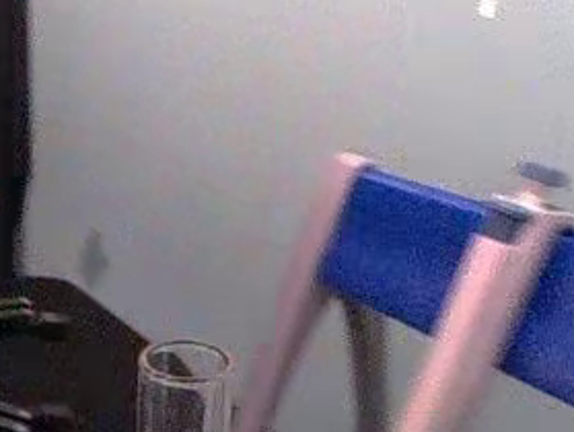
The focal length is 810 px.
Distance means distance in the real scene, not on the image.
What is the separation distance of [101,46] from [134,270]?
0.817ft

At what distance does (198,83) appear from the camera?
0.75 meters

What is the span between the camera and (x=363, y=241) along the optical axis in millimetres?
447

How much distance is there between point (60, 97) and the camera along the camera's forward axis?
96.1 centimetres

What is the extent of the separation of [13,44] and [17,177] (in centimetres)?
17.6

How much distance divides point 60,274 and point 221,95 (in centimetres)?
40.4

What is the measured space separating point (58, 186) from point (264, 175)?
401mm

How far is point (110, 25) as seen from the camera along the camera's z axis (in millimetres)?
861

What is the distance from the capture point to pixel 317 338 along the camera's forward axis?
651 millimetres

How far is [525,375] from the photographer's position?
0.37 m

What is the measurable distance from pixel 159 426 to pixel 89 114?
2.680 ft

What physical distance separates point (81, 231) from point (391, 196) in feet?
1.95

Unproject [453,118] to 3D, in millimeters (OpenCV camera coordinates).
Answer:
(102, -61, 541)

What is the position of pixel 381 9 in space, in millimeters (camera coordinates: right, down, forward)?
(62, -141, 579)

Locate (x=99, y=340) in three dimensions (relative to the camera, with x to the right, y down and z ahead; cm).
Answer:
(-19.4, 12.9, 81.9)

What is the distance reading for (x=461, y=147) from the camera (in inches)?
21.19

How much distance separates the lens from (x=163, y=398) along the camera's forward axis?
13.2cm

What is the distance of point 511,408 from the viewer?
0.52 meters
